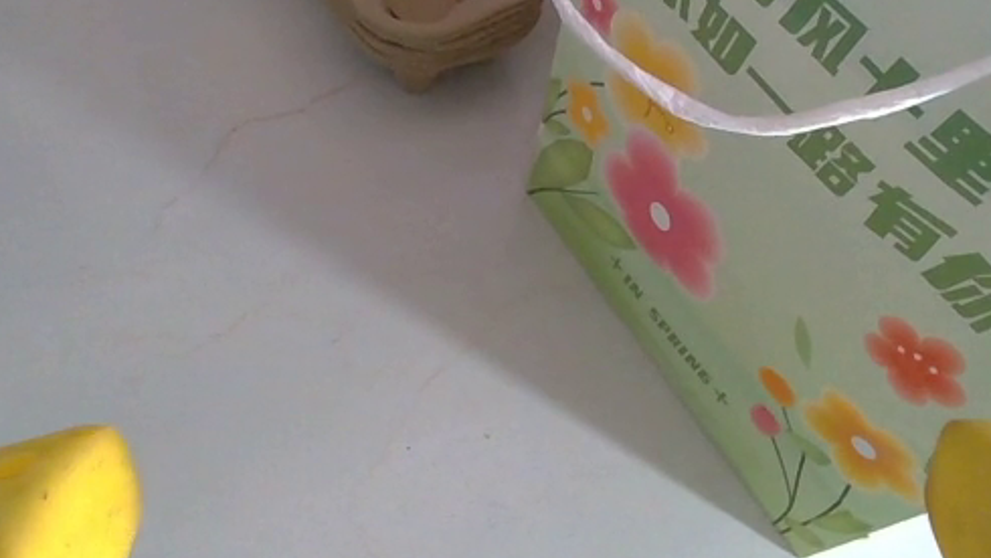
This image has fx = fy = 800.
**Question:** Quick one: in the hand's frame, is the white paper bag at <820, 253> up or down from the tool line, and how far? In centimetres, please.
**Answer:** down by 5.1

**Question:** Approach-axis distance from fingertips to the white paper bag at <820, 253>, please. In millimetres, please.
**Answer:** 131

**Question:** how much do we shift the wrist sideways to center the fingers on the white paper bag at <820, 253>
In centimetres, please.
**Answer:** right by 8.7

